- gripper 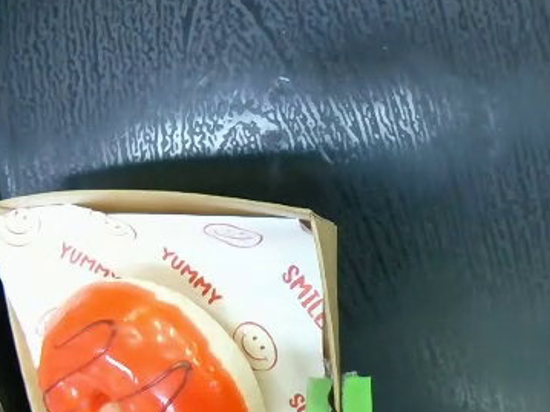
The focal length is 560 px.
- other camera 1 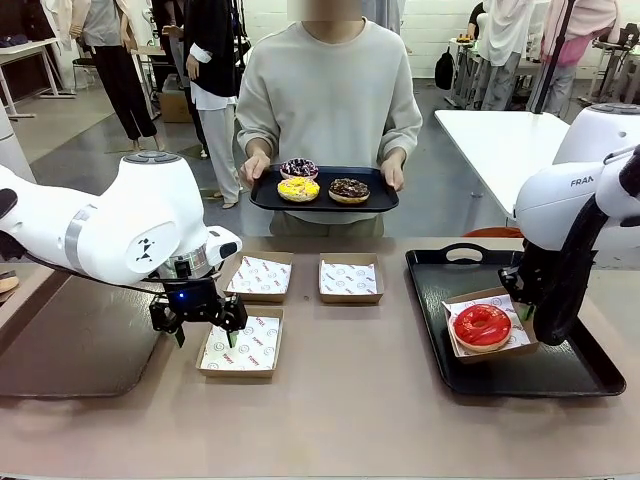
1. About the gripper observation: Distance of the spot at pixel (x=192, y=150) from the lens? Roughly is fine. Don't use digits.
Twenty-one centimetres.
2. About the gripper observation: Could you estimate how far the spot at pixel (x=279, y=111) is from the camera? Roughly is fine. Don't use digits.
Twenty centimetres.
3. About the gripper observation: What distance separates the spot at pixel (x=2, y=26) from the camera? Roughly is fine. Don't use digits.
Twenty-one centimetres.
